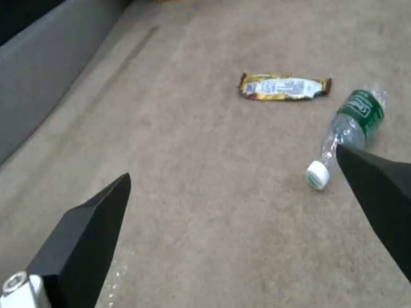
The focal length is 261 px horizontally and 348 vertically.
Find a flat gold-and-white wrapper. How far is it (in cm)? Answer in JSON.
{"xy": [284, 88], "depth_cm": 56.1}
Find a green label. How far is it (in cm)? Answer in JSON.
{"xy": [362, 107], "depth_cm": 40.2}
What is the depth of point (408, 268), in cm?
8.9
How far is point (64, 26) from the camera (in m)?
0.839
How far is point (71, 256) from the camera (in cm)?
8.2
